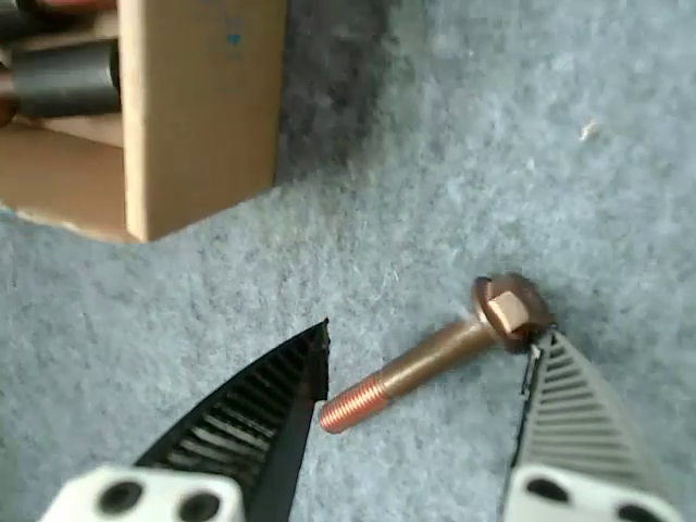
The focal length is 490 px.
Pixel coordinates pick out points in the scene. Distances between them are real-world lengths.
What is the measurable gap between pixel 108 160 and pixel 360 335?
0.08 meters

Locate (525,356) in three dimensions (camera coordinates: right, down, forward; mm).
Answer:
(46, 24, 126)

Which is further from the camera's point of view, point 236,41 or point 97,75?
point 97,75

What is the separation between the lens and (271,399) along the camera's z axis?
0.332ft

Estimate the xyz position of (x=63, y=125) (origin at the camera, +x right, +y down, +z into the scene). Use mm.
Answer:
(-86, -41, 150)

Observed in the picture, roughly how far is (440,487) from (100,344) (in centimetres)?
12.9

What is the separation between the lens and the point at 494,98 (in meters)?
0.11

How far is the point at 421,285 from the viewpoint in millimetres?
129

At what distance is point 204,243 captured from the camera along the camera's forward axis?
0.15 metres

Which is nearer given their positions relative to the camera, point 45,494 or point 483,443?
point 483,443

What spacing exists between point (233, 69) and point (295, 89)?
2.4cm

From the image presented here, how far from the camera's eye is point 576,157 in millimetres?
107

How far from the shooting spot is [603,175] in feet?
0.35

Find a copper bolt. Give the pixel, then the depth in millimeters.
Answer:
(435, 363), 127 millimeters

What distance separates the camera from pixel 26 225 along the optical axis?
17.3cm

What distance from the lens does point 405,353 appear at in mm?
134

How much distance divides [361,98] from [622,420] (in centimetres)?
8.7

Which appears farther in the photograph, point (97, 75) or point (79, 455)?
point (79, 455)
